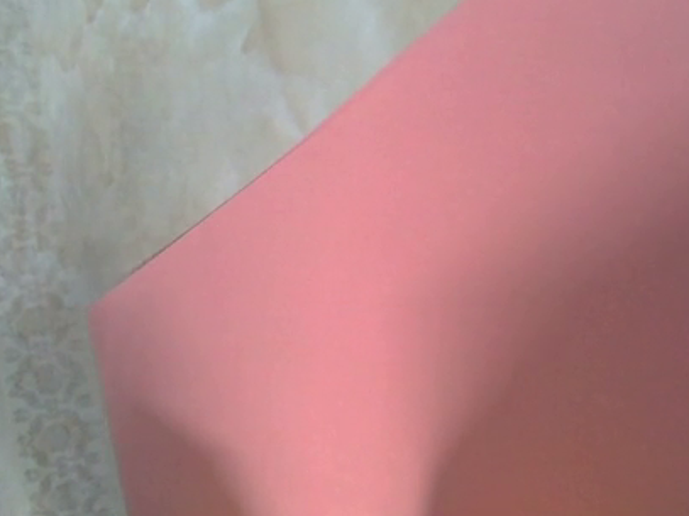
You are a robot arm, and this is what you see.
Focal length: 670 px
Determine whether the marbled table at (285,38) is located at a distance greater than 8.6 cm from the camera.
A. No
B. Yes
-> B.
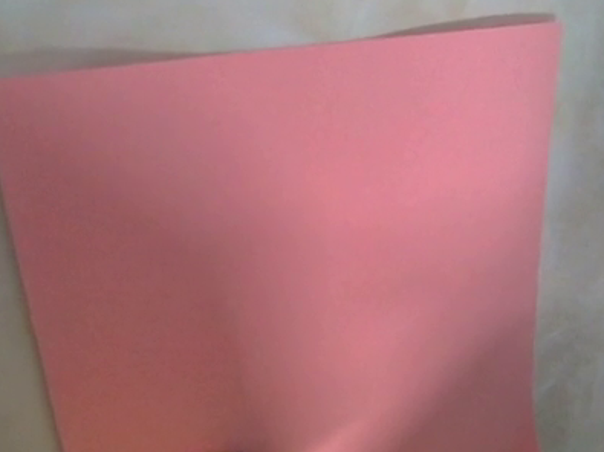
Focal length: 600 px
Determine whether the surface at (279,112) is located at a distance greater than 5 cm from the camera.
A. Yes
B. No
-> A.
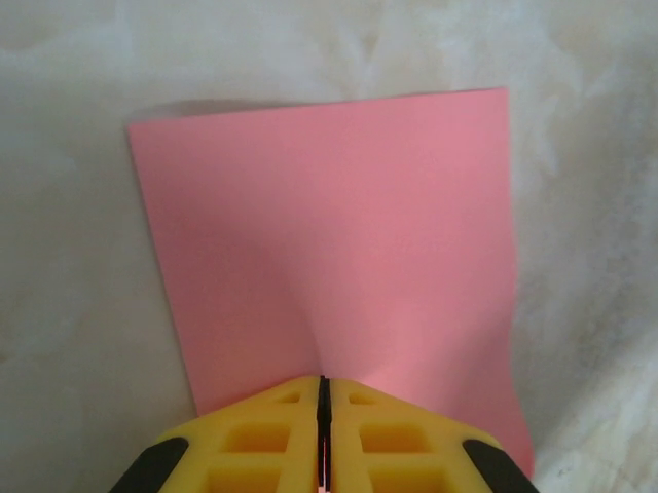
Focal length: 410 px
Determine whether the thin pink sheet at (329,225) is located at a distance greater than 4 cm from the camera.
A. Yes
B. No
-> A.
